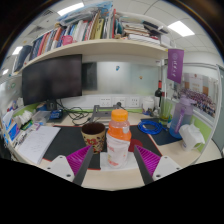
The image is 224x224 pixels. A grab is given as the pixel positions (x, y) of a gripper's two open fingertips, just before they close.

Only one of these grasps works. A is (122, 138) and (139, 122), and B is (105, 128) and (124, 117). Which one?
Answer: B

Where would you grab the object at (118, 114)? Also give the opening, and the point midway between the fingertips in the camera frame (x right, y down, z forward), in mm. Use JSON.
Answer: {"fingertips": [[103, 120], [133, 130]], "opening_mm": 84, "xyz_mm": [12, 32, 207]}

